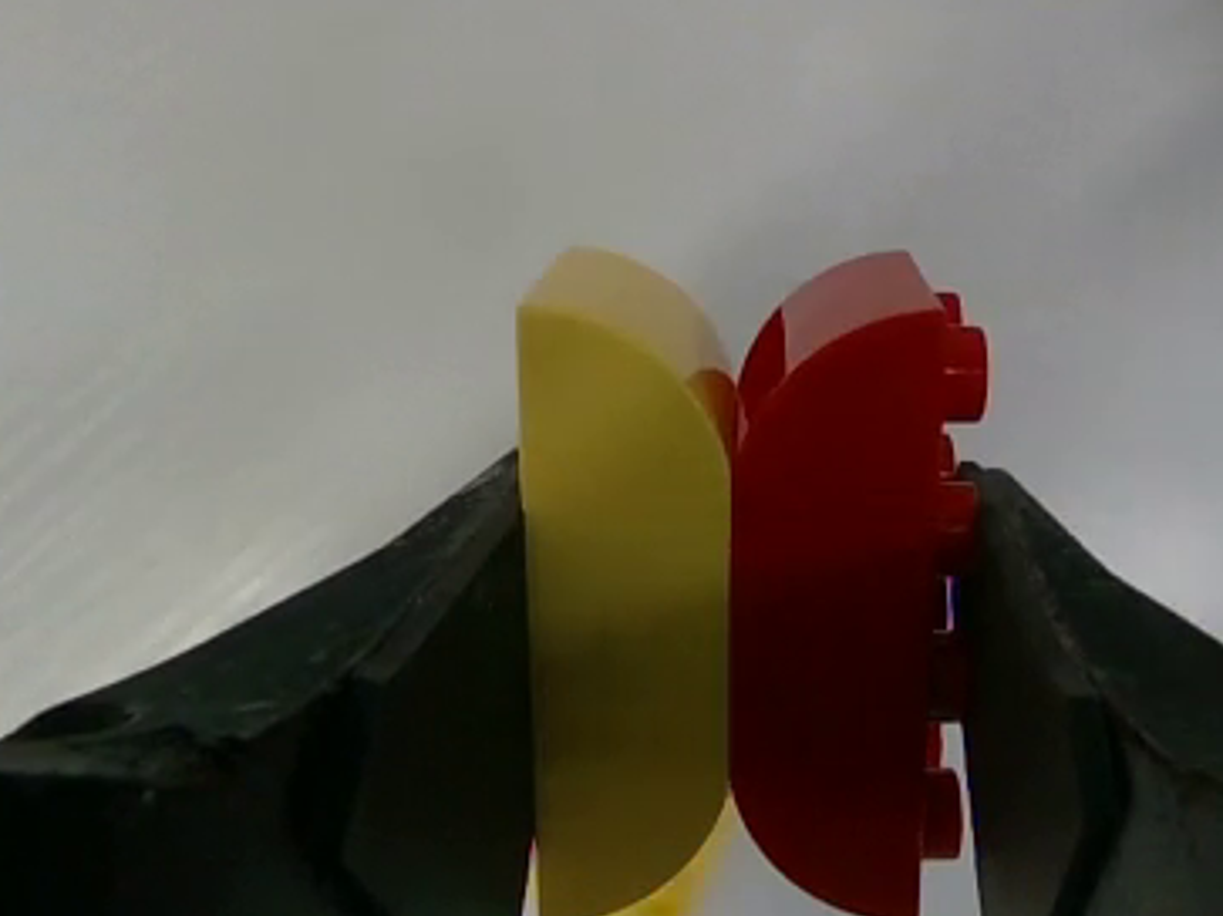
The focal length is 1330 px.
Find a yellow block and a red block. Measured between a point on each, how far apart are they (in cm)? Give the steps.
Yellow block: at (628, 402), depth ≈ 11.6 cm
Red block: at (854, 516), depth ≈ 12.1 cm
Gap across the image ≈ 2.3 cm
Depth gap = 12.1 − 11.6 = 0.5 cm
Total distance = √(gap across the image² + depth gap²) = √(2.3² + 0.5²) = 2.4 cm
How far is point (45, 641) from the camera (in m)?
0.224
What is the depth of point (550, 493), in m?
0.117
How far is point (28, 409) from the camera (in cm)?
22.8
